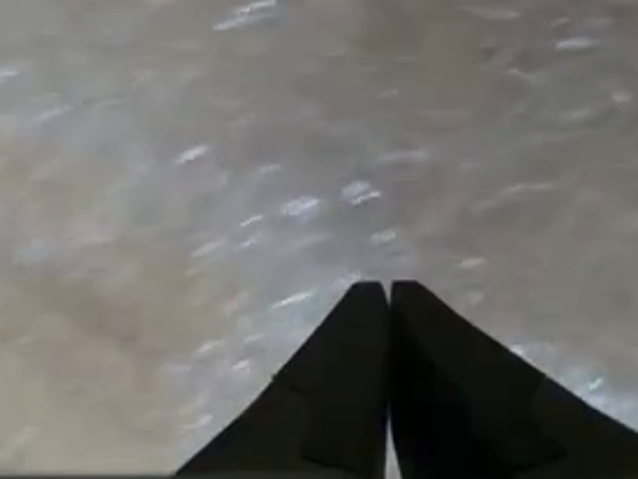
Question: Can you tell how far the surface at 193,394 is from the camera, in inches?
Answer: 6.4 in

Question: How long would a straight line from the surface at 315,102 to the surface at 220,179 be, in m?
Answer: 0.023 m

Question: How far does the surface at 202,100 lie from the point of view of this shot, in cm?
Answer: 12.3 cm

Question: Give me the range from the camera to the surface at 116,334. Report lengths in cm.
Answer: 15.7 cm

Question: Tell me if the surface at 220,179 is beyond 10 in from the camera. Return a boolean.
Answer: False

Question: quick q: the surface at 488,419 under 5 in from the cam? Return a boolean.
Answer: True

